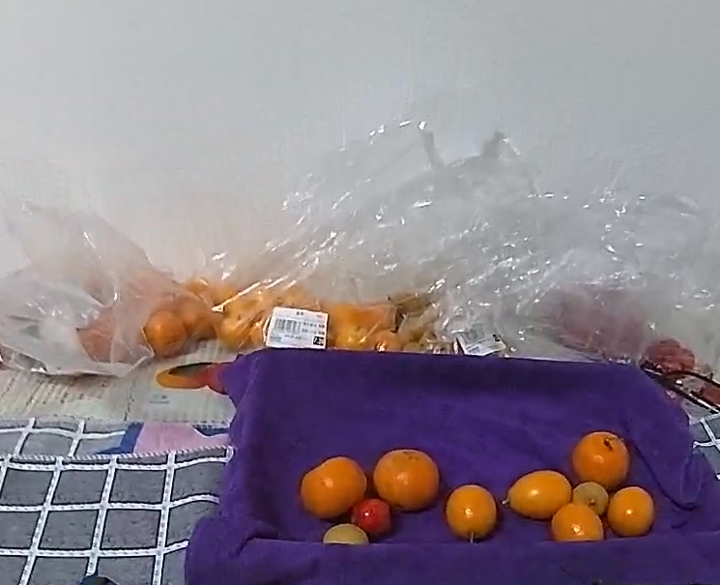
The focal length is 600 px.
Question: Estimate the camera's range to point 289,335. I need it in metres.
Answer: Approximately 0.513 metres

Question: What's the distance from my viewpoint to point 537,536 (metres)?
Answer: Approximately 0.341 metres

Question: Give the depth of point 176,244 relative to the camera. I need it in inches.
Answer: Approximately 22.9 inches

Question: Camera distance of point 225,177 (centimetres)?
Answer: Approximately 56.4 centimetres

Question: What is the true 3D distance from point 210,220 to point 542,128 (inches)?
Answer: Approximately 13.6 inches

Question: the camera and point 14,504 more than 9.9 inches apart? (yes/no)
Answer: Yes

